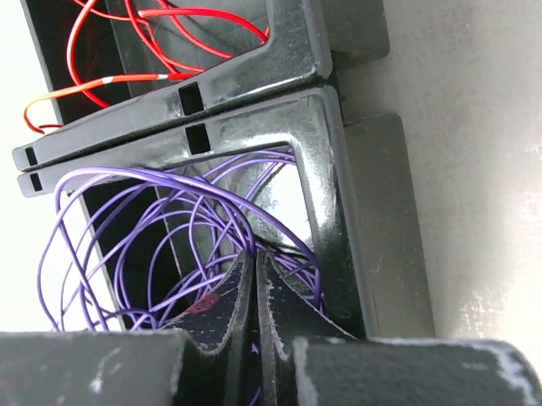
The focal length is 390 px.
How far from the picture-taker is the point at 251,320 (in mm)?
91

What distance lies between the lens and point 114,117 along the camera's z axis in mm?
114

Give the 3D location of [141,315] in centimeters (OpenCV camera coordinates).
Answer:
(-7.1, 6.2, 21.3)

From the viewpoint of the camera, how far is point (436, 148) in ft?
0.46

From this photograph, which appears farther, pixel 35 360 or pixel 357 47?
pixel 357 47

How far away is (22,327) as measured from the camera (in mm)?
419

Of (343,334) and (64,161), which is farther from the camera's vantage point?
(64,161)

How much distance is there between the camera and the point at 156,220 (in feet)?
0.73

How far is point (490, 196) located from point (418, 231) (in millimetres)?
27

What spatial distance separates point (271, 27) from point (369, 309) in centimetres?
6.2

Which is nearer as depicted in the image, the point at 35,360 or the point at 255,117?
the point at 35,360

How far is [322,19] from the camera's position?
76mm

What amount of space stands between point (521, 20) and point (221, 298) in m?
0.12

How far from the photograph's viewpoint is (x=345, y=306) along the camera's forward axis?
0.09 meters

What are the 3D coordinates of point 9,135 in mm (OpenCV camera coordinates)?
(-219, -56, 321)

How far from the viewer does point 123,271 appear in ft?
0.69

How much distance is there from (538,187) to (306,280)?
10.0cm

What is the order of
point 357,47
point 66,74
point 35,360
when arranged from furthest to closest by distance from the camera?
point 66,74, point 357,47, point 35,360

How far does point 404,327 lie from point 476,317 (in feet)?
0.14

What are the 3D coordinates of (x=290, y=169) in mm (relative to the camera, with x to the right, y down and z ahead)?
(9, -15, 173)

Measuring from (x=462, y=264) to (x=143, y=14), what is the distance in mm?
184

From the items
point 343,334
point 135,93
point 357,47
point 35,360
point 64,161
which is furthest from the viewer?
point 135,93

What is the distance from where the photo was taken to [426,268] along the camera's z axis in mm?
153
